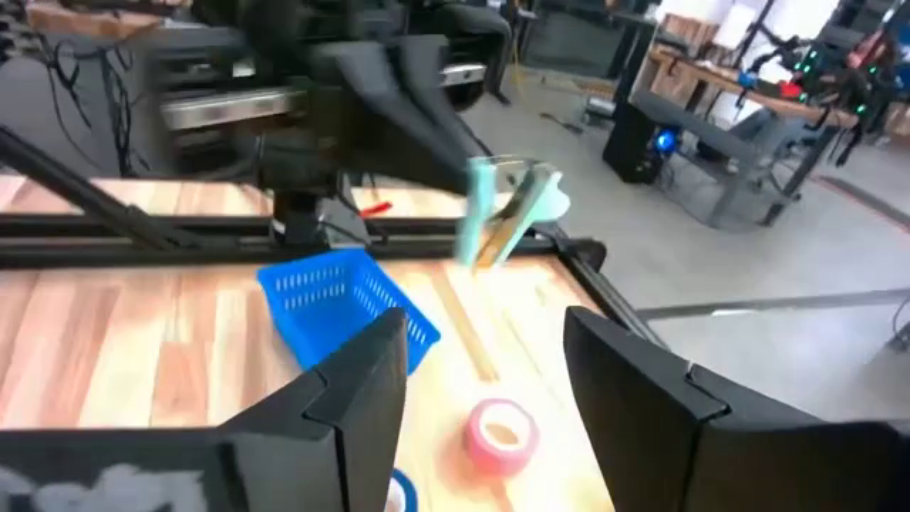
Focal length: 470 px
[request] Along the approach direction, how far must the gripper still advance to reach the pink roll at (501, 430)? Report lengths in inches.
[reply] Approx. 8.9 in.
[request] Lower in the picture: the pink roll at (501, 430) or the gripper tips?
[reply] The pink roll at (501, 430).
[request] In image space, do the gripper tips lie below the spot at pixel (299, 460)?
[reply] No.
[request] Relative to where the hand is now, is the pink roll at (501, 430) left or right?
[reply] Right.
